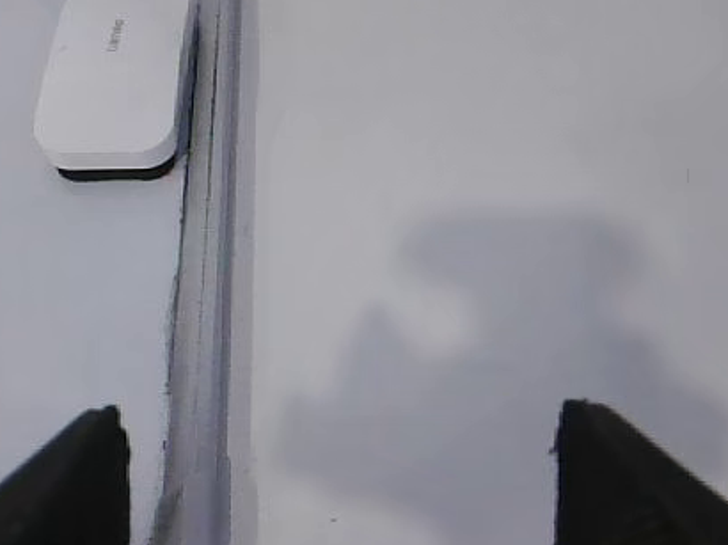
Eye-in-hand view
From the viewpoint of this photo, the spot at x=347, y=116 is 0.43 m away.
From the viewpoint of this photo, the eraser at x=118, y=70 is 0.40 m away.
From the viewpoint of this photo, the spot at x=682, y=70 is 0.45 m away.
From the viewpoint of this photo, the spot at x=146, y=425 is 0.33 m away.
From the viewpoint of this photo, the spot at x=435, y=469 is 0.32 m away.
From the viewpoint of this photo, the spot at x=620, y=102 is 0.44 m away.
